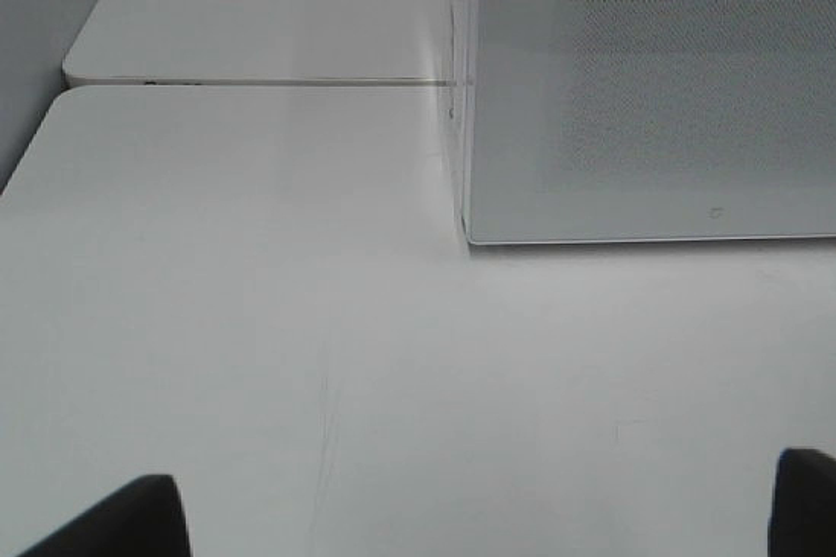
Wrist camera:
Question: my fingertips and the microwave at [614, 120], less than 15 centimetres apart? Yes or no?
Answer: No

